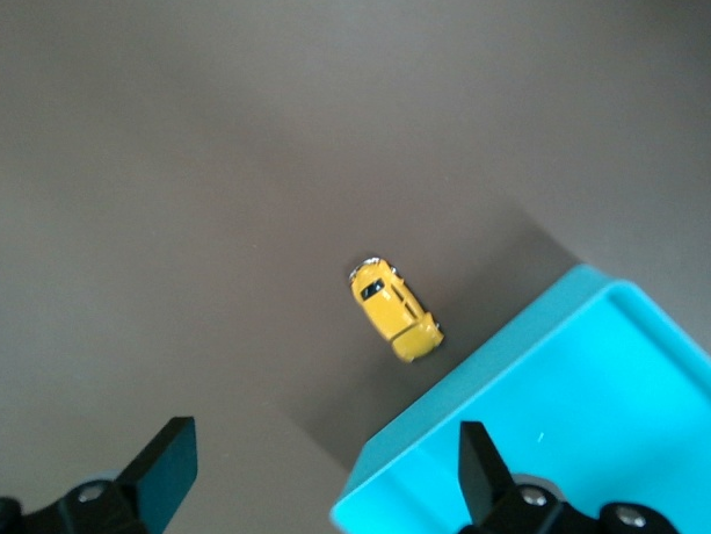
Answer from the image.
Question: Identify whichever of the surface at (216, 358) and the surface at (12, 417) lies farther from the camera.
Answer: the surface at (12, 417)

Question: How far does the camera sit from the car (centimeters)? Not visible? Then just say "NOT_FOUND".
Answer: 41.5cm

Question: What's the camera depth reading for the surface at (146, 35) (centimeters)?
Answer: 42.8cm

